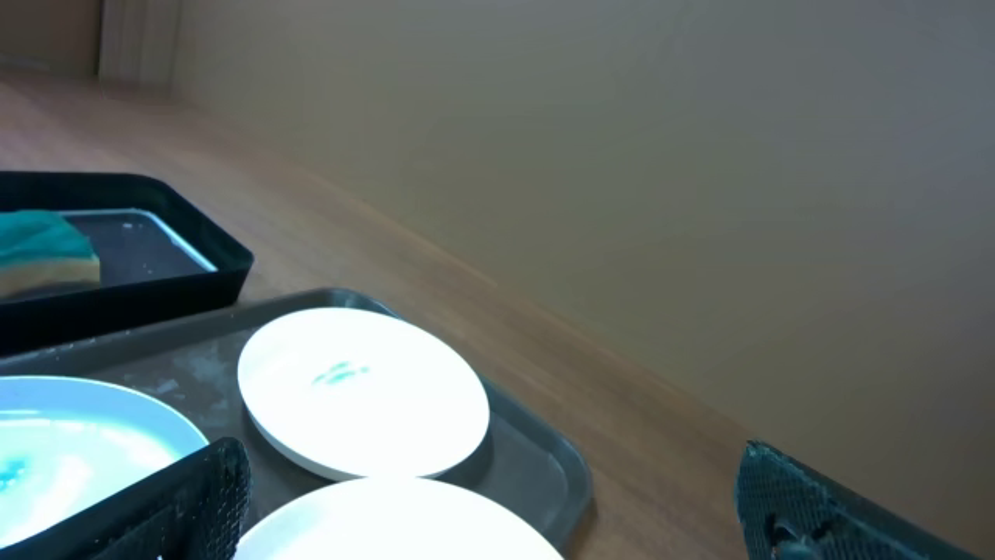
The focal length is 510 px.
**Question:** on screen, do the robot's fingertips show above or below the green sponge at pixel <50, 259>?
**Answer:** Below

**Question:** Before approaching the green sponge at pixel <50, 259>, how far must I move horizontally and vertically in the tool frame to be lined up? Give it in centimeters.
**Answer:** Left: 31 cm; down: 6 cm

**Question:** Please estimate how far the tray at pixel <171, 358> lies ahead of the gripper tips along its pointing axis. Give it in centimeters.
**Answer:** About 22 cm

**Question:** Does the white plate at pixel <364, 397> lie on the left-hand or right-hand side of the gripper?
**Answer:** Left

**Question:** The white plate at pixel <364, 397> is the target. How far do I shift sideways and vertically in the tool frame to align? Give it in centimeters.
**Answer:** Left: 10 cm; down: 17 cm

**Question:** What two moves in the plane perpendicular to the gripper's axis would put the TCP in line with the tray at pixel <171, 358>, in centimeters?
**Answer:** Left: 22 cm; down: 12 cm

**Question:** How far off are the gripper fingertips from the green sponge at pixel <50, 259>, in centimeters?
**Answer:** About 41 cm

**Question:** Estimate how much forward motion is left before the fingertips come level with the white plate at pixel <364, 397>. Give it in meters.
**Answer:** About 0.23 m

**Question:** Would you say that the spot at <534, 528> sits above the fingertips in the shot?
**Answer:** No

